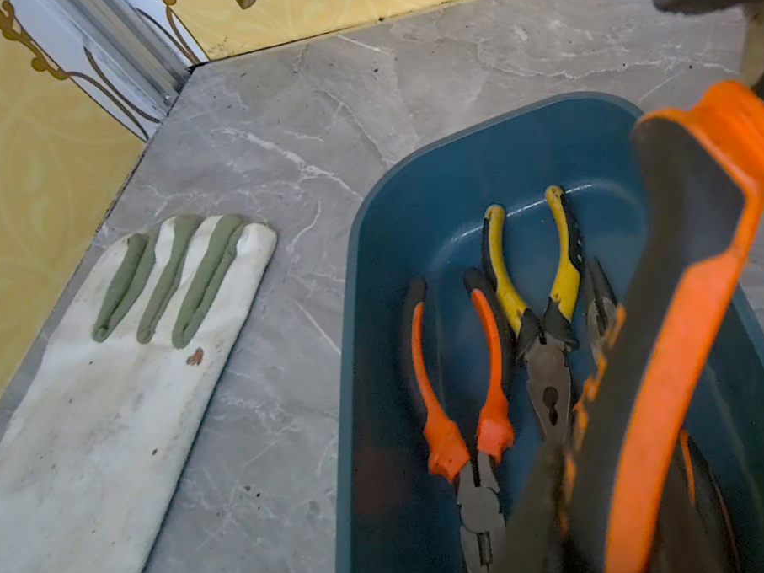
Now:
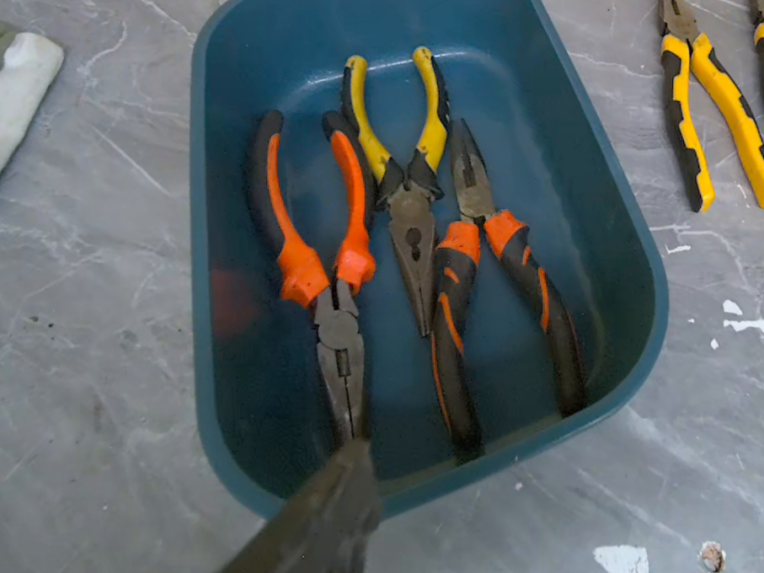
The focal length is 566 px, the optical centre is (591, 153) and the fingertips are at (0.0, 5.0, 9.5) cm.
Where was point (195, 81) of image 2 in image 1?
[349, 264]
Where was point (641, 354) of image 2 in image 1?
out of view
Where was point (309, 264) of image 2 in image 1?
[450, 438]
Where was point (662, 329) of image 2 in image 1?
out of view
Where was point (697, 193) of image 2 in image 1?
out of view
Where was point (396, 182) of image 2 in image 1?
[532, 336]
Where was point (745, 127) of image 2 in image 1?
out of view
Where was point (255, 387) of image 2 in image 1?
out of view
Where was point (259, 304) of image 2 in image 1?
[407, 482]
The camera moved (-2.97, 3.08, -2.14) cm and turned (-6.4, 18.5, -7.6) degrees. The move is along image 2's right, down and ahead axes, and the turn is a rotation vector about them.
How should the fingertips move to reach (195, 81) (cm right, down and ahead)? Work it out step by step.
In image 1: (349, 264)
Lens distortion: small
Without the rotation = (349, 264) rotated by (6.4, -18.5, 7.6) degrees = (82, 163)
Parallax in x = 82 - 195 = -113 px
Pixels from centre = 82 - 591 = -509 px
Depth = (focal length × move right - pixels from centre × move ahead) / parallax = (566 × (-2.97) - (-509) × (-2.14)) / (-113) = (-1681.02 - 1089.26) / (-113) = -2770.28 / (-113) = 24.5 cm
Right of the camera ≈ -17.2 cm
Down from the camera ≈ -2.9 cm
From the fingertips = (right, down, depth) - fingertips = (-17.2, -2.9, 24.5) - (0.0, 5.0, 9.5) = (-17.2, -7.9, 15.0) cm
If I closed now, would that point be between the fingertips? no
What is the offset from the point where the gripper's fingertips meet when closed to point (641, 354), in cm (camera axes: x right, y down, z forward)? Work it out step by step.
In image 1: out of view, so can't triangulate
Depth ≈ 20.3 cm
Right of the camera ≈ 1.8 cm
Down from the camera ≈ 6.7 cm
From the fingertips = (right, down, depth) - fingertips = (1.8, 6.7, 20.3) - (0.0, 5.0, 9.5) = (1.8, 1.7, 10.8) cm
If I closed now, would that point be between the fingertips? no
